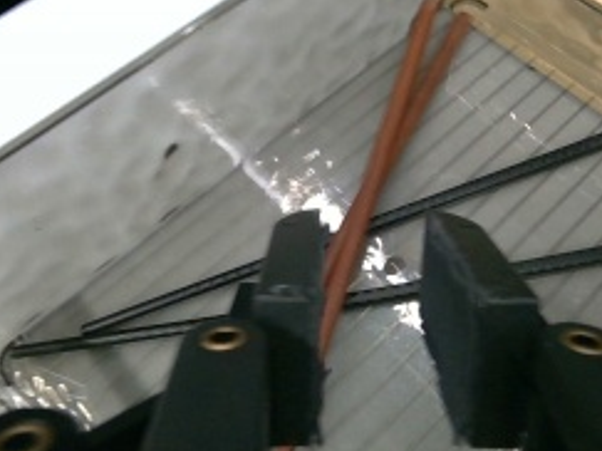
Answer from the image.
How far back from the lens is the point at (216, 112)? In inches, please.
7.5
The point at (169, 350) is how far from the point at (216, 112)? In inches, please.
3.4
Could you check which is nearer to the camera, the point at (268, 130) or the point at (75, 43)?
point at (268, 130)
